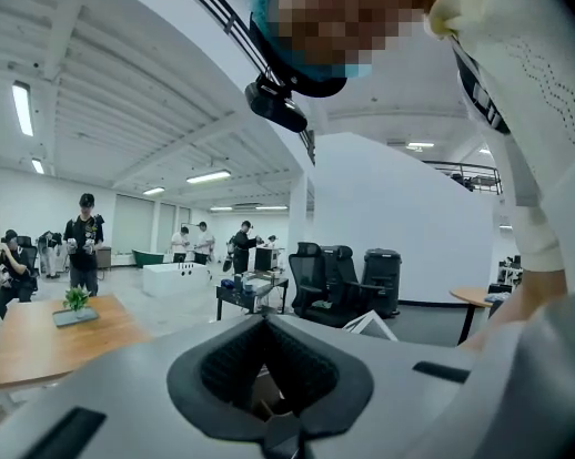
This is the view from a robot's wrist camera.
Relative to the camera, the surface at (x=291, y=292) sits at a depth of 274.4 cm.
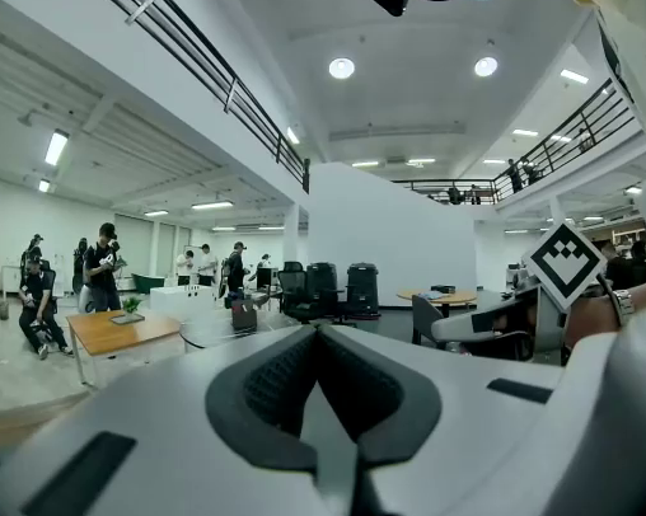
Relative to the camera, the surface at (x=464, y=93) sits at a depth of 305.0 cm.
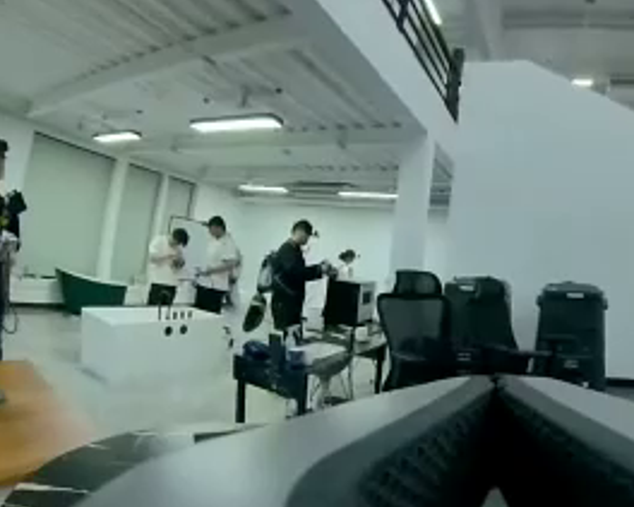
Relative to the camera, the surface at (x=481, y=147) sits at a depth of 383.7 cm.
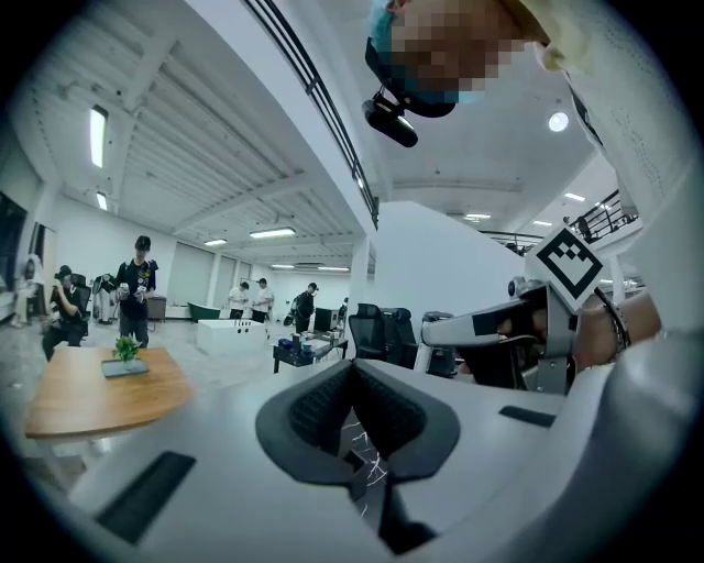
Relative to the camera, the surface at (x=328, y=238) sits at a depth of 390.8 cm.
